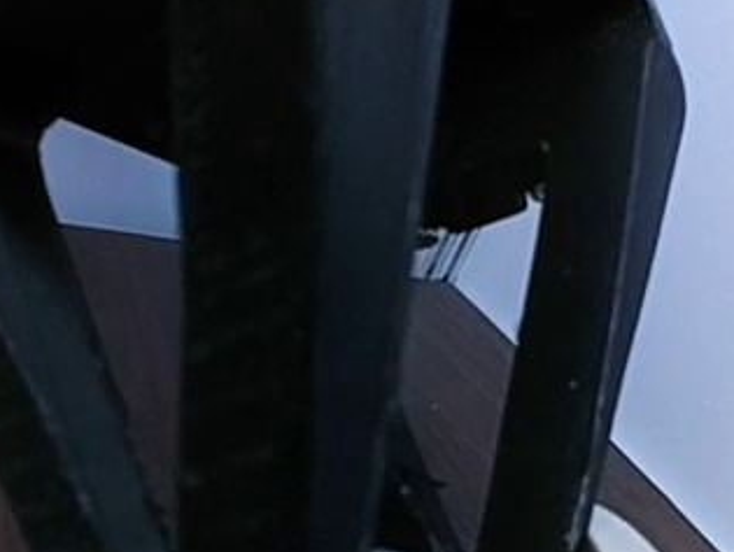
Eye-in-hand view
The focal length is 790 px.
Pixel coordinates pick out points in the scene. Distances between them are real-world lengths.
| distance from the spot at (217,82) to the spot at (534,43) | 61 mm. |
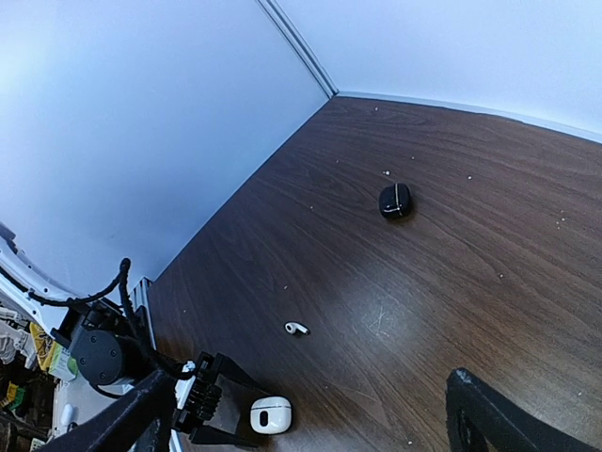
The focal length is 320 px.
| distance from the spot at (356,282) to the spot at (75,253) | 689 mm. |
